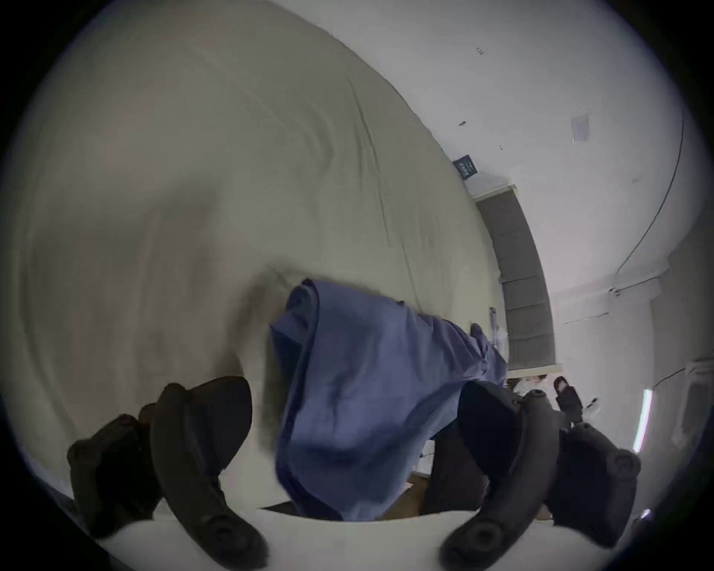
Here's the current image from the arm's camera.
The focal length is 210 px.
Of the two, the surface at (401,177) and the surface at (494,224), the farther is the surface at (494,224).
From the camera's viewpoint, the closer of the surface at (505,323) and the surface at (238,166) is the surface at (238,166).
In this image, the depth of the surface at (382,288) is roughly 21.5 cm.
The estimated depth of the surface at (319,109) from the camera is 20.1 cm.
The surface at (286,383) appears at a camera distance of 12.4 cm.
